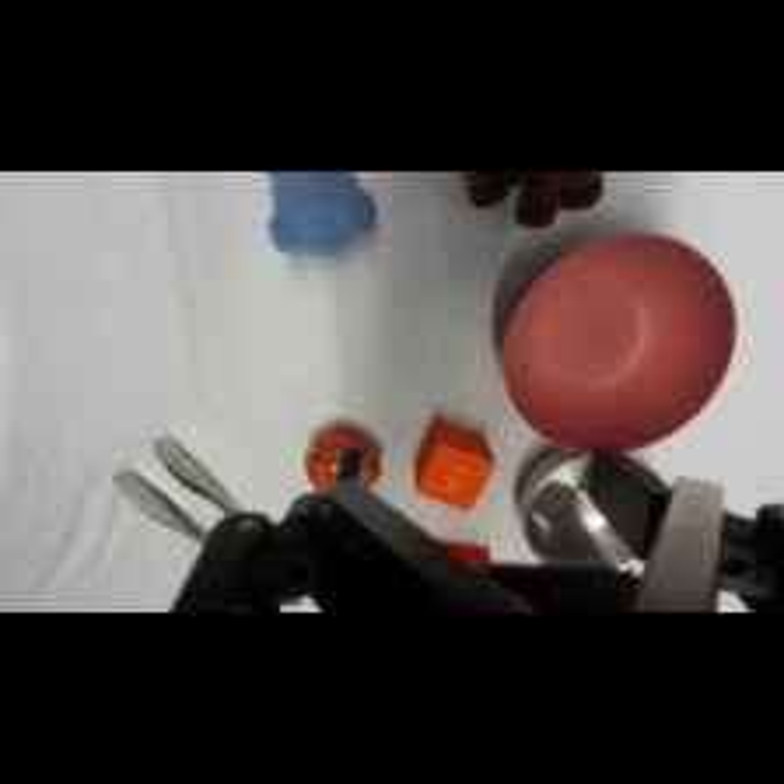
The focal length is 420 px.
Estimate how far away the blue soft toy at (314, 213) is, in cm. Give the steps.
Actual size ≈ 7.0 cm
Endpoints: (278, 213), (376, 213)
Size in pixels = 376 - 278 = 98 px
Depth = focal length × actual size / size in pixels = 420 × 7.0 / 98 = 30.0 cm
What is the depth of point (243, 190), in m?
0.351
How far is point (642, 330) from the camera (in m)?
0.373
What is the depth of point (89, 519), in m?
0.463
